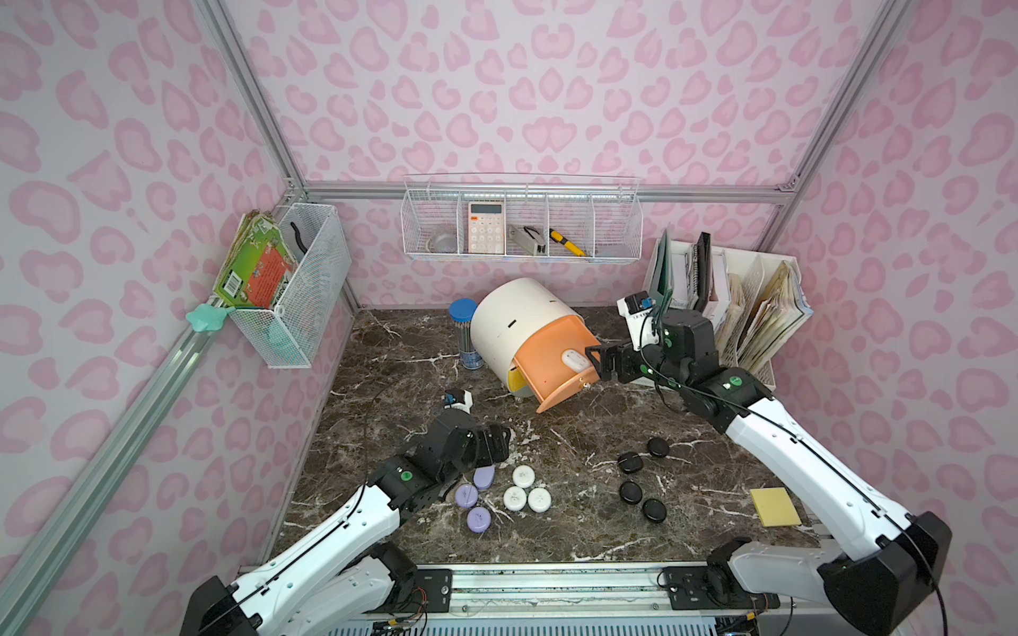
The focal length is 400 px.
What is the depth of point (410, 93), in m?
0.82
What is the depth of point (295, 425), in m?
0.97
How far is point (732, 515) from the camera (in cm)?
83.6
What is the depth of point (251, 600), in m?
0.41
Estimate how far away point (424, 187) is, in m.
0.95
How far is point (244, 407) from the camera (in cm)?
80.2
